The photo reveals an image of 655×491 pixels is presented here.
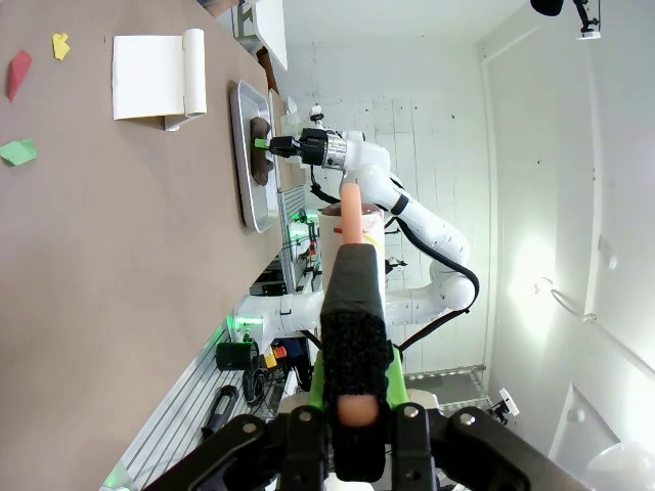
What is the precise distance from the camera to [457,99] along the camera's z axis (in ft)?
11.695

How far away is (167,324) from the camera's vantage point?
0.448 m

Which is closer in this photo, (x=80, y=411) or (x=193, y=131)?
(x=80, y=411)

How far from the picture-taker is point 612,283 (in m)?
1.784

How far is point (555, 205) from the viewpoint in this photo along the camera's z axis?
243.9 cm

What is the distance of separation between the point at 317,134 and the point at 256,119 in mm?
168

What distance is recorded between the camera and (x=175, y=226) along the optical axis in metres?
0.497

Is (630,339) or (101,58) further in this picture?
(630,339)

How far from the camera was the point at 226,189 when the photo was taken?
2.376 feet

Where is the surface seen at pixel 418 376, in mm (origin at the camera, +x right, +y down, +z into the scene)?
(1103, 1528, 4264)

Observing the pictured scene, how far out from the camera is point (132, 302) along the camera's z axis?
14.75 inches

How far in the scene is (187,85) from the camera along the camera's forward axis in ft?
1.244

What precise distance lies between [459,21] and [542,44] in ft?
3.547

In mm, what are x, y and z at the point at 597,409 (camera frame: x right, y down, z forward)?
(1777, 1043, 1829)

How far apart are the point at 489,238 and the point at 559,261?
1.396 metres

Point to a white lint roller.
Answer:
(331, 249)

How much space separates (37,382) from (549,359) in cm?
322.7

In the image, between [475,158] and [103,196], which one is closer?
[103,196]
